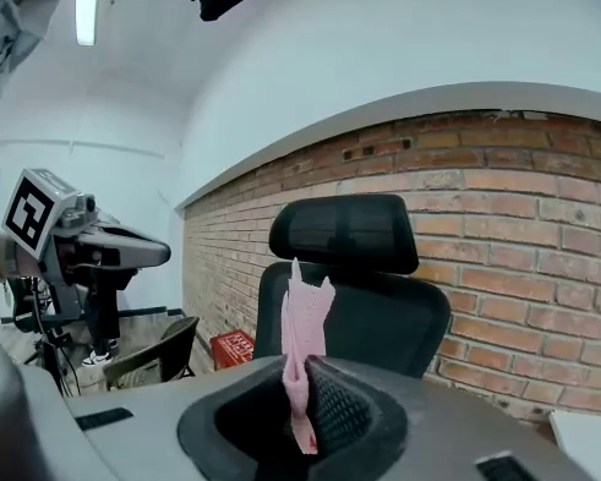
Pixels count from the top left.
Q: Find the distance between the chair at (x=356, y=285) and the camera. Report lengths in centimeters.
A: The chair at (x=356, y=285) sits about 48.6 cm away.
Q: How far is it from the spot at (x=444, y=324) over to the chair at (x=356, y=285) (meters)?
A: Around 0.245 m, point to point.
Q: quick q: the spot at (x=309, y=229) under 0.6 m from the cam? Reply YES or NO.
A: YES.
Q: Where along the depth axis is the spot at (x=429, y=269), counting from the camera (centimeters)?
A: Close to 44.8 cm.
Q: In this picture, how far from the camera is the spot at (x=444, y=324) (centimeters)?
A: I'd say 34.5 cm.
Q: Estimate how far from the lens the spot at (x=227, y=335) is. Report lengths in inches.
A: The camera is 37.4 in from the spot at (x=227, y=335).
